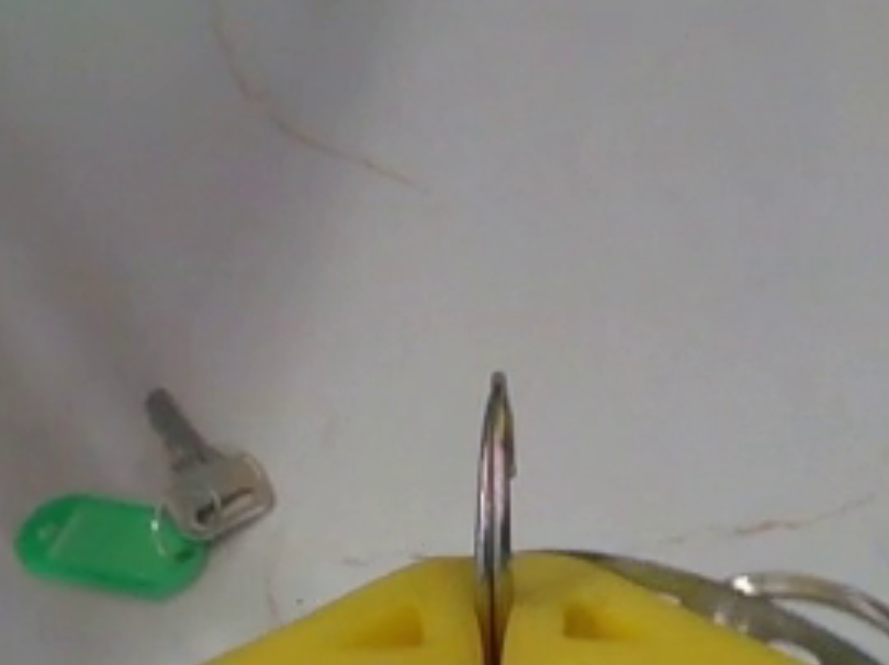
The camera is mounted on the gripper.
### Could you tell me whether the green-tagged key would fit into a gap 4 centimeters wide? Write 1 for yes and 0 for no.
1

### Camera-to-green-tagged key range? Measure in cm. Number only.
30.3

